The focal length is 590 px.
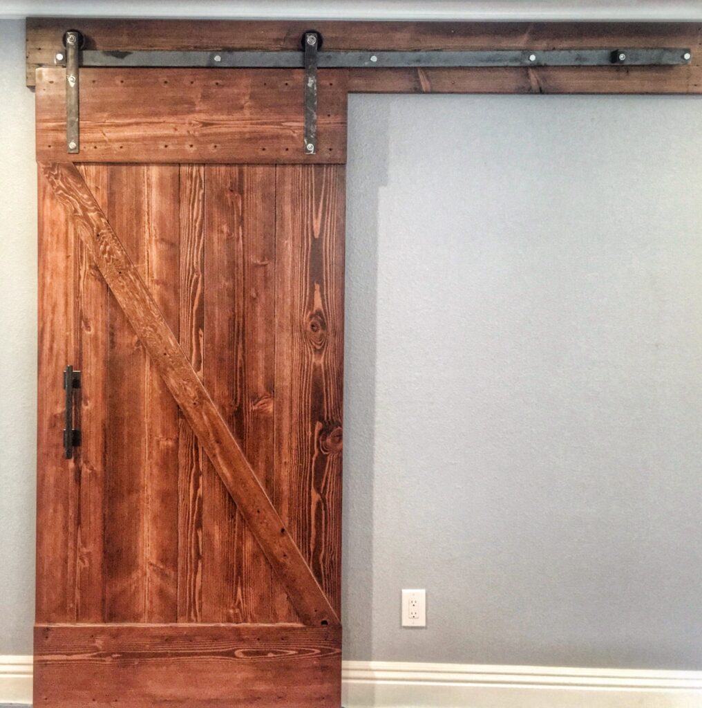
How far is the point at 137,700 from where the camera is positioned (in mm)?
1877

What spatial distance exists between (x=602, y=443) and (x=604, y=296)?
479mm

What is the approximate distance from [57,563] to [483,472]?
140 cm

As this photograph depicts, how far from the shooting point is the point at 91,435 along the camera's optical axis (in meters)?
1.89

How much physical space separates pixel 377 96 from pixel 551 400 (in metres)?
1.14

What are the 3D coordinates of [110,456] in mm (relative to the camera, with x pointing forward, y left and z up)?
(1890, 769, -328)

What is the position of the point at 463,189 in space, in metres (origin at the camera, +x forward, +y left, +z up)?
(1.92, -0.36, 0.53)

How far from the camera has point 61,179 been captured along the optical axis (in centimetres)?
185

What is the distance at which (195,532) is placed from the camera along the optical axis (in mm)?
1889

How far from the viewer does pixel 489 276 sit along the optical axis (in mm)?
1929

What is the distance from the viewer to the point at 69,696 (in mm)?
1874

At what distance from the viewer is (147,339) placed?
1.87 meters

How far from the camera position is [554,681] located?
6.34 ft

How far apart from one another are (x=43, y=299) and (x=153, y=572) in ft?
3.07

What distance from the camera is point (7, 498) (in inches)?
76.9

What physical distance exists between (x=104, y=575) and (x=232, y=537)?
427 millimetres

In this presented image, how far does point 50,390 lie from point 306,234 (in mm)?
950

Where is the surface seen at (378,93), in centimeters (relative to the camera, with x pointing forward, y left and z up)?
(190, -9, 84)
